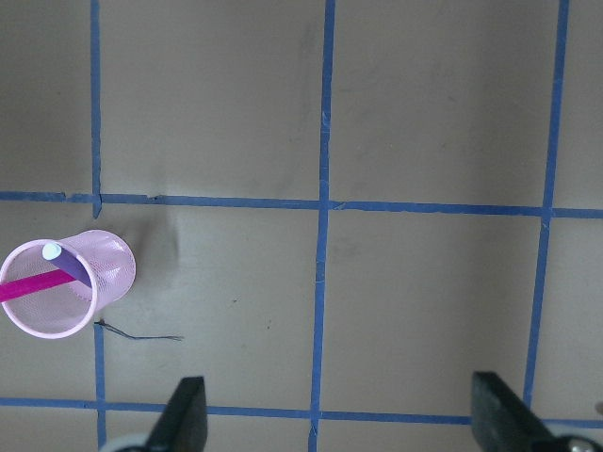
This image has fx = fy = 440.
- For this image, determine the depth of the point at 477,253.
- around 47.3 centimetres
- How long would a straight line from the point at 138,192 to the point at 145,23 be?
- around 17.7 centimetres
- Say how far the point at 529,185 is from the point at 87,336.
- around 51.4 centimetres
